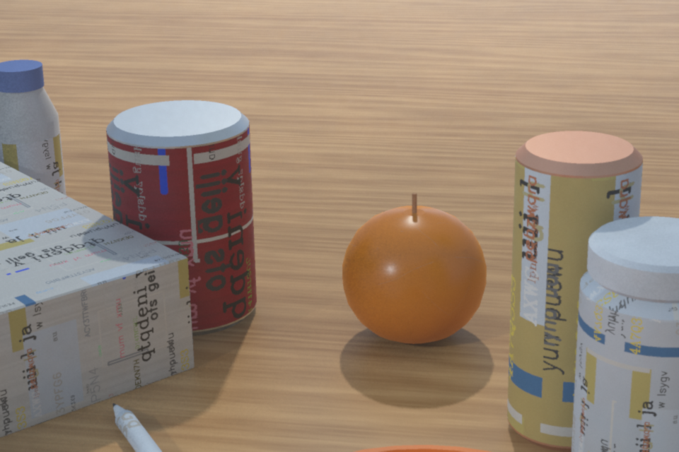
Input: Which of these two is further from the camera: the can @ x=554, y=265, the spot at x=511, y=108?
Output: the spot at x=511, y=108
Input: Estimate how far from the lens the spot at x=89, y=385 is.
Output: 64.6 cm
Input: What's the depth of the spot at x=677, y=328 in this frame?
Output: 51.2 cm
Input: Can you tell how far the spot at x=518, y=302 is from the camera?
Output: 59.1 cm
